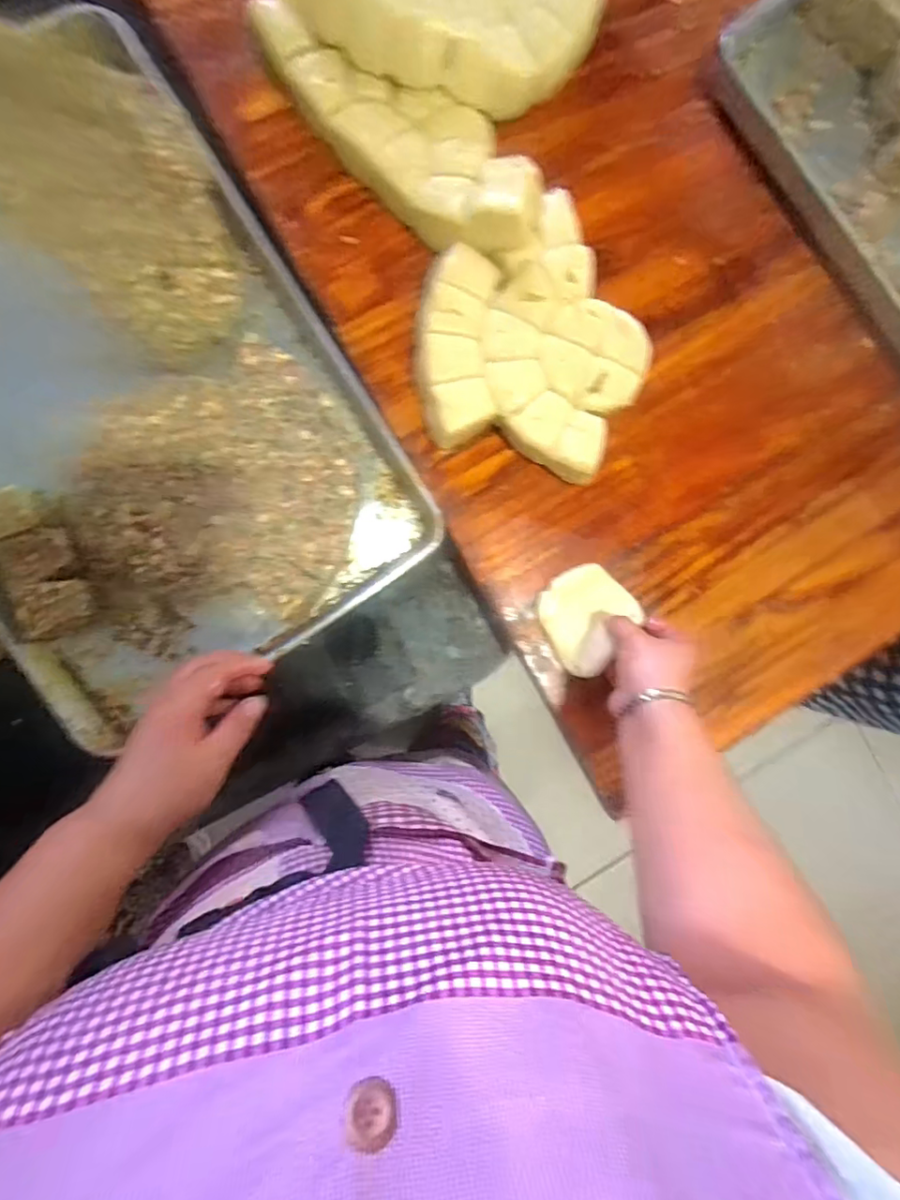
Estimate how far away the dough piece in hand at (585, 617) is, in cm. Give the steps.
Endpoints: (623, 586), (555, 657)
Real size ≈ 9.9 cm
Apparent size = sqrt((623 - 555)^2 + (657 - 586)^2) = 98 px
Focal length ≈ 560 px
Depth = focal length * real size / apparent size = 560 * 9.9 / 98 = 56.6 cm
